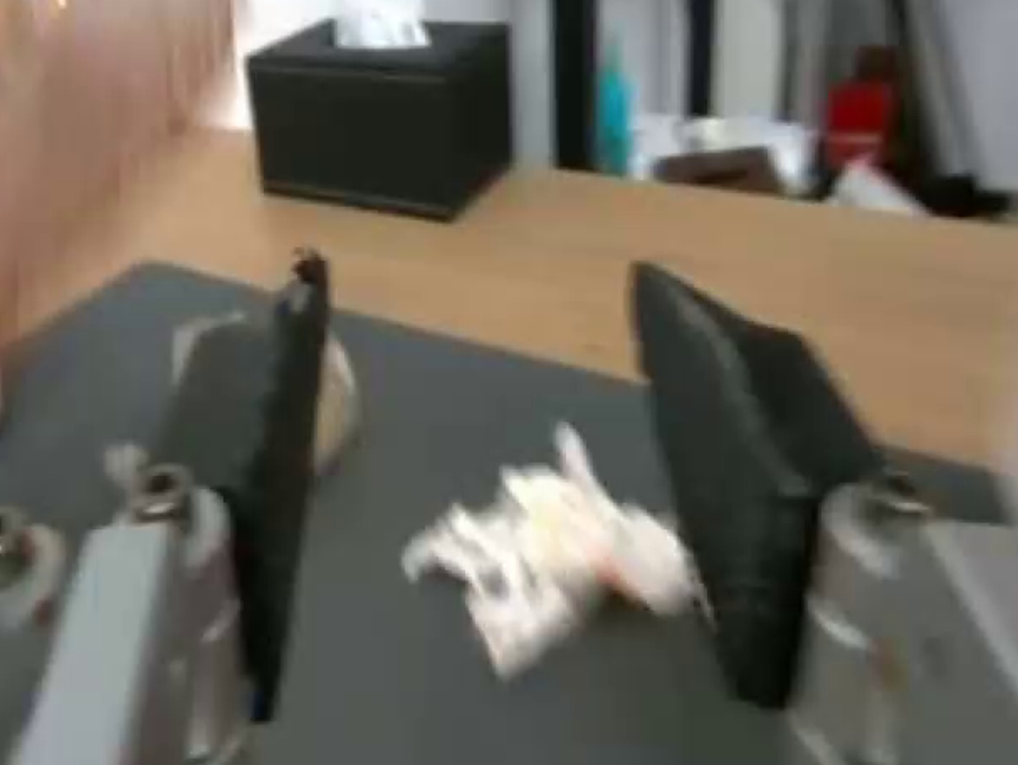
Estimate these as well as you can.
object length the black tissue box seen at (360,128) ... 8.9 inches.
